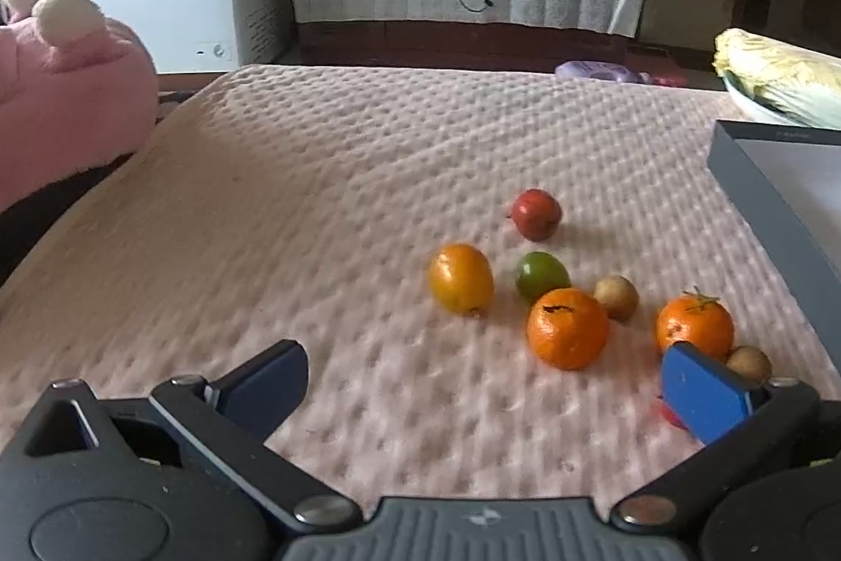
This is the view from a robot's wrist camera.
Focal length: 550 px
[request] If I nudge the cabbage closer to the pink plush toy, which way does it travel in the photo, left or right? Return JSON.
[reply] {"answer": "left"}
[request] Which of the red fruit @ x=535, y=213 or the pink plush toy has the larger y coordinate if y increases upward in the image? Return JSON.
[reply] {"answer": "the pink plush toy"}
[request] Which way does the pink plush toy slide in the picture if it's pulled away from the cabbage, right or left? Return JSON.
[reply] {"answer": "left"}
